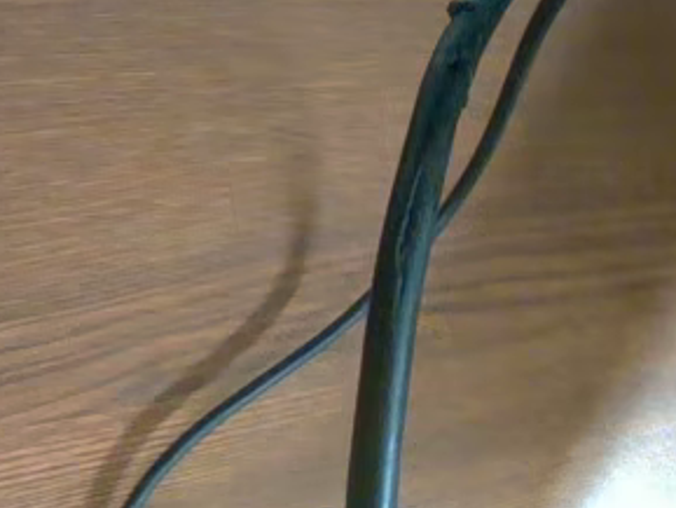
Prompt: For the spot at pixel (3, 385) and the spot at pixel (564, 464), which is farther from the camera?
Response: The spot at pixel (564, 464).

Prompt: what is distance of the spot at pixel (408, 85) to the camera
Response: Roughly 12.7 inches.

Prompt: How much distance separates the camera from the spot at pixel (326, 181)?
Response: Roughly 11.9 inches.

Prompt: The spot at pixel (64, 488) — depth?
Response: Roughly 10.0 inches.

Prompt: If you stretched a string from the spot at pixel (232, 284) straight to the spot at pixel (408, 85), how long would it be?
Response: Roughly 4.5 inches.

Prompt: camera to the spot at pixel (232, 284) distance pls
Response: Roughly 11.2 inches.

